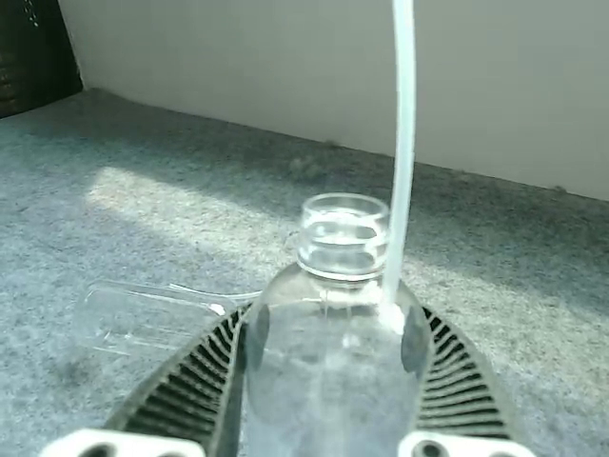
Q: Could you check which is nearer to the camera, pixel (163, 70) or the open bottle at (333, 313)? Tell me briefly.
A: Going with the open bottle at (333, 313).
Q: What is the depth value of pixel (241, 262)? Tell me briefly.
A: Estimated at 13.3 inches.
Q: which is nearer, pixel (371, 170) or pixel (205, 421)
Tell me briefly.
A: Looks like pixel (205, 421).
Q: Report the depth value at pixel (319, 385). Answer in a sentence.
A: That's 3.9 inches.
